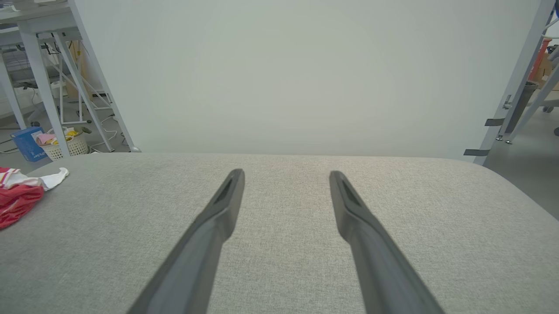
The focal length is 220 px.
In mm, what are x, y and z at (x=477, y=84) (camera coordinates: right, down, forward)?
(476, -173, 499)

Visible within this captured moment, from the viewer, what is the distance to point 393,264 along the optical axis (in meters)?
0.061

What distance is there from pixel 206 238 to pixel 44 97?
1.395m

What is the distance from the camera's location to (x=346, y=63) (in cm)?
53.8

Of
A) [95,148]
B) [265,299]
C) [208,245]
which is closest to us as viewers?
[208,245]

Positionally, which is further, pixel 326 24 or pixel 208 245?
pixel 326 24

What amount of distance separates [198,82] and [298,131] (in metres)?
0.335

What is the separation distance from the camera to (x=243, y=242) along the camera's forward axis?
0.888 feet

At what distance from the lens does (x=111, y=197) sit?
0.365 m

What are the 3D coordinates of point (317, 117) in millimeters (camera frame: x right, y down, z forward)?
(112, -114, 627)

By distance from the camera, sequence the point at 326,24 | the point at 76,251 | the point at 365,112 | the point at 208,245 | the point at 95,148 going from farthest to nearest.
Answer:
the point at 95,148, the point at 365,112, the point at 326,24, the point at 76,251, the point at 208,245

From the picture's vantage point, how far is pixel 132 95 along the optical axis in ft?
2.353

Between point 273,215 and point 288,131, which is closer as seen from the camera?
point 273,215

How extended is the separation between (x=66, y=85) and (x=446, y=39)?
2.841 metres

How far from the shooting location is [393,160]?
0.440m

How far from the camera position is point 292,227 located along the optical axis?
0.940ft

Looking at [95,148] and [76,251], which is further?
[95,148]

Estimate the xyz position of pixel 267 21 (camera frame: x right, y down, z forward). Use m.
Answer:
(-0.028, -0.333, 0.526)

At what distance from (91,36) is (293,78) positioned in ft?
2.093

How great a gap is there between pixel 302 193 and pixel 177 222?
0.625 feet

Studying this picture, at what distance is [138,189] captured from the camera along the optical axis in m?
0.377

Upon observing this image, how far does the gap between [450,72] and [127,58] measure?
2.943ft

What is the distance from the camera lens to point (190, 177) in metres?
0.405
